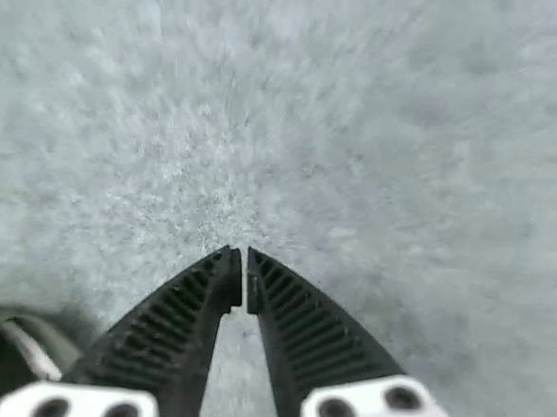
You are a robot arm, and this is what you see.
Roughly how far is the spot at (553,193) from the spot at (257,91) in the actual scene?
A. 13.9 cm
B. 6.8 cm
A
From the camera's point of view, which is nearer: the spot at (553,193) or the spot at (138,67)?
A. the spot at (553,193)
B. the spot at (138,67)
B
Depth of the dark shirt seen at (8,350) from the viewer?
A. 11.3 cm
B. 16.1 cm
B
Quick one: depth of the spot at (174,268)?
A. 17.2 cm
B. 11.2 cm
A
